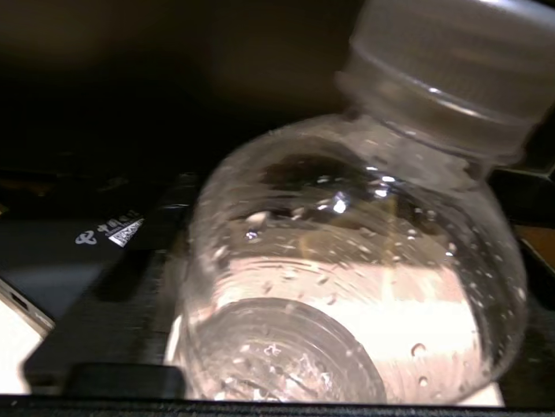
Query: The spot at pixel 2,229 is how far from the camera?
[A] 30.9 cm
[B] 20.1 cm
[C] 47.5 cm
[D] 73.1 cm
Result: [B]
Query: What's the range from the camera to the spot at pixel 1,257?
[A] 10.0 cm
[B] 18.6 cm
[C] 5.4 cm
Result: [B]
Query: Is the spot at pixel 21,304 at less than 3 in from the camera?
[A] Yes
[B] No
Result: [B]
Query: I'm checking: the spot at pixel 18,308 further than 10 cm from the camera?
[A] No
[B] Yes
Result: [B]
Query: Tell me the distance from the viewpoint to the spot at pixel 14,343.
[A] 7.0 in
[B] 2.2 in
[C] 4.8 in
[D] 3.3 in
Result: [A]
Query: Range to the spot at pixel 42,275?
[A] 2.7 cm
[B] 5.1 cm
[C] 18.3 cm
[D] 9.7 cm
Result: [C]
